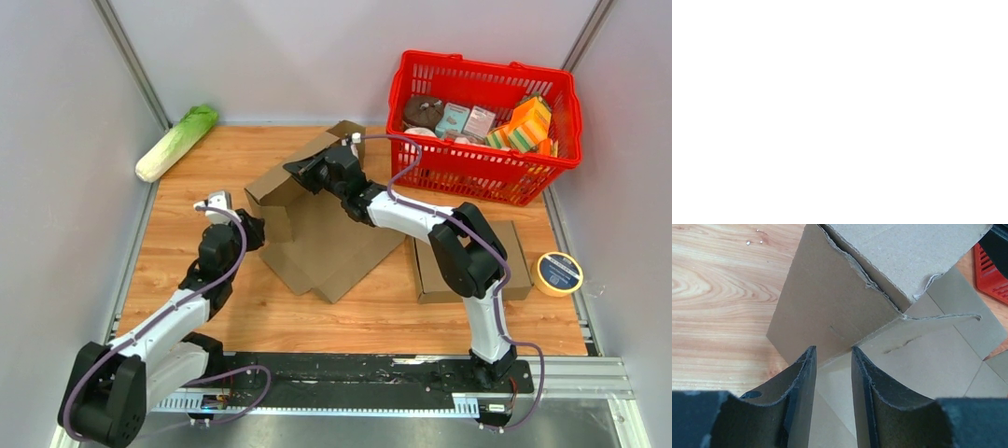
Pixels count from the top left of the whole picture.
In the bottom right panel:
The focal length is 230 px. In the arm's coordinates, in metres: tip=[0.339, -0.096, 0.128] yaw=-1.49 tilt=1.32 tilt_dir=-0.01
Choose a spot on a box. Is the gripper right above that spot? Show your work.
Box: at (829, 302)
Spot straight below the gripper: (795, 379)
Gap right in the picture ≈ -0.011 m (measured parallel to the ground, though from here the point appears right of the landing spot)
Gap up in the picture ≈ 0.024 m
Picture right, in the arm's axes = (cos(yaw), sin(yaw)) = (cos(-1.49), sin(-1.49)) = (0.081, -0.997)
Picture up, in the arm's axes = (-sin(yaw), cos(yaw)) = (0.997, 0.081)
Move = gap right × picture right + gap up × picture up = -0.011 × (0.081, -0.997) + 0.024 × (0.997, 0.081) = (0.023, 0.013) m
New position = tip + move = (0.339, -0.096) + (0.023, 0.013) = (0.362, -0.083) m
Distance to move = √(0.023² + 0.013²) = 0.026 m
Lined up (within 0.02 m)? 0.026 ≥ 0.02, so no
